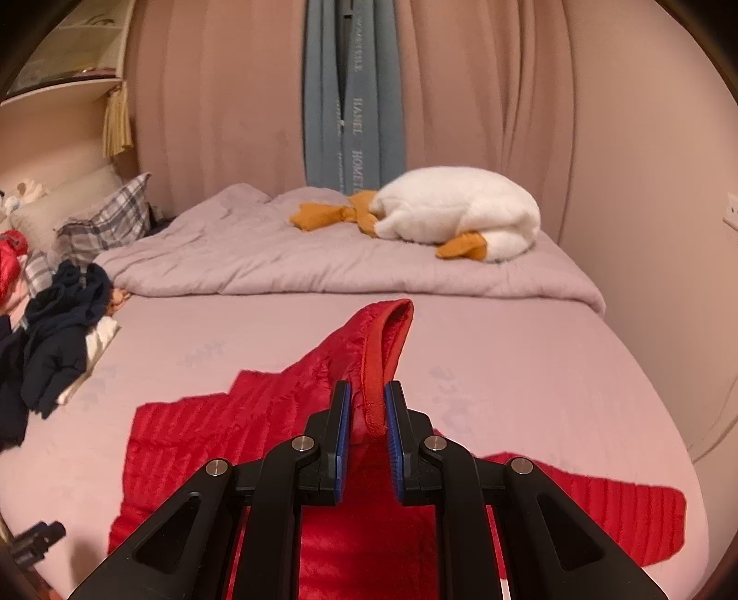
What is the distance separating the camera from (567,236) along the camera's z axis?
115.4 cm

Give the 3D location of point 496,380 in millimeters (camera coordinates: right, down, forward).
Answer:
(212, 105, 429)

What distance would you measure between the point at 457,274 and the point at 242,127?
120.0 centimetres

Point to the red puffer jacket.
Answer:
(258, 415)

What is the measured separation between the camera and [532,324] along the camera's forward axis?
54.1 centimetres

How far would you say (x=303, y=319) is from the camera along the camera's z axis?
58.0cm

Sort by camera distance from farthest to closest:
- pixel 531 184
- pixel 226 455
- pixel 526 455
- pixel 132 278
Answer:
pixel 531 184, pixel 132 278, pixel 526 455, pixel 226 455

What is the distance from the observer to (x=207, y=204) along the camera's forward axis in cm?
106.7

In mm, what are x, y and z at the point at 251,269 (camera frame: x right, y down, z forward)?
(-289, -116, 656)

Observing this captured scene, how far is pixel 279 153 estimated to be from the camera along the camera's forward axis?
1108 mm

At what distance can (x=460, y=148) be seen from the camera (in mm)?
1065

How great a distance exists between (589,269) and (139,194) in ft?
6.855

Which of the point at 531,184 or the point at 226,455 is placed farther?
the point at 531,184

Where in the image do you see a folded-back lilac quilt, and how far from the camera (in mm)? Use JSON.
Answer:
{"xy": [322, 257], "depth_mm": 660}

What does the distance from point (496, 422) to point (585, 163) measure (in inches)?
51.60

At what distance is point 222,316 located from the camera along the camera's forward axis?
0.595m

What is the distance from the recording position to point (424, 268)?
2.109 feet

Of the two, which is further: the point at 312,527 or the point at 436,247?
the point at 436,247

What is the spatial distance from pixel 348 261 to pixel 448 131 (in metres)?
0.869

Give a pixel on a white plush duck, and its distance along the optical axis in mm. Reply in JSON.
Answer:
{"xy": [456, 213], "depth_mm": 639}
